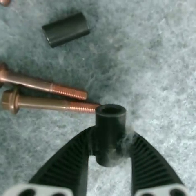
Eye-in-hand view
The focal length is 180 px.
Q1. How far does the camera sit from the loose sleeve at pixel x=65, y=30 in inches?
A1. Approx. 5.6 inches

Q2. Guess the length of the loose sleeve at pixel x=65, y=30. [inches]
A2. Approx. 1.3 inches

